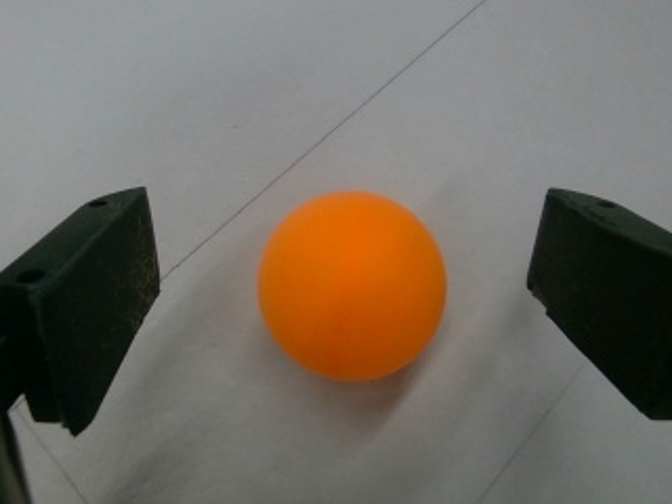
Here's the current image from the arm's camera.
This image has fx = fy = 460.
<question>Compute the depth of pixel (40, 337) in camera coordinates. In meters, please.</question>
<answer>0.062 meters</answer>
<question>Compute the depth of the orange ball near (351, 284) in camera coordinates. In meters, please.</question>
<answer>0.083 meters</answer>
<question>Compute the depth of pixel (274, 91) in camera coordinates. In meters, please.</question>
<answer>0.138 meters</answer>
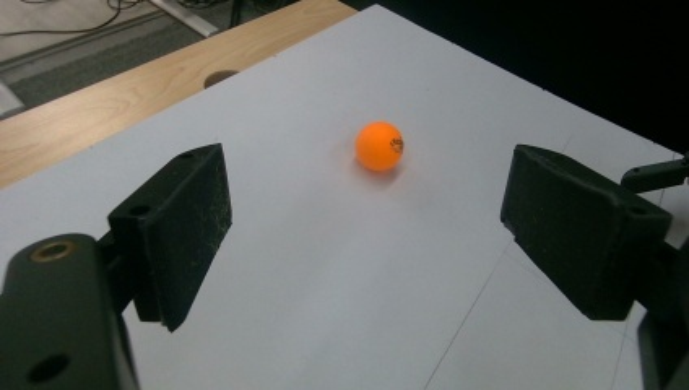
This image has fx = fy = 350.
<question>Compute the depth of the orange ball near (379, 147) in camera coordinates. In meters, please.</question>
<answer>0.274 meters</answer>
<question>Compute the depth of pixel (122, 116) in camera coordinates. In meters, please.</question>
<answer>0.334 meters</answer>
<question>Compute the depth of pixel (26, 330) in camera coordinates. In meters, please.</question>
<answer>0.048 meters</answer>
